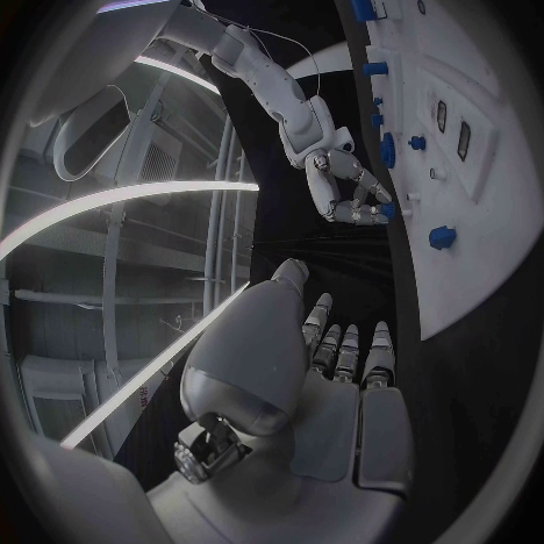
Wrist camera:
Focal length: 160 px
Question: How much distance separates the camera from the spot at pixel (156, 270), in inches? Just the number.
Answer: 74.7

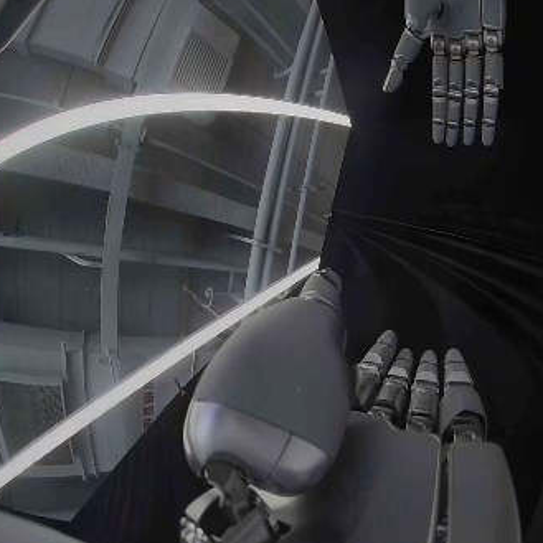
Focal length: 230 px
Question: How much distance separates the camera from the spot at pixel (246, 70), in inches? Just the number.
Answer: 89.6

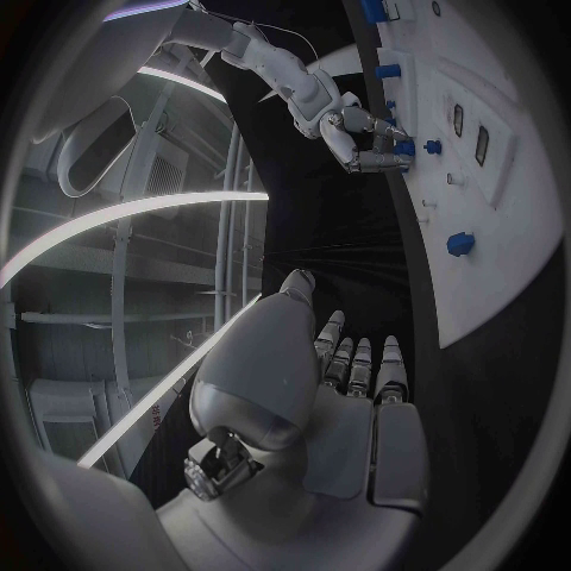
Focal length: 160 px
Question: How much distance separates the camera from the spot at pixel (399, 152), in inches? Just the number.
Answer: 7.9

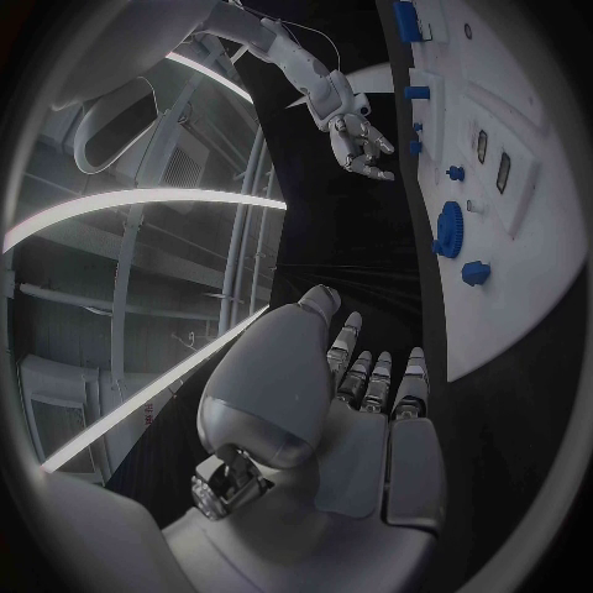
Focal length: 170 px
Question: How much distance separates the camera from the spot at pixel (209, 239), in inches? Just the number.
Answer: 86.5

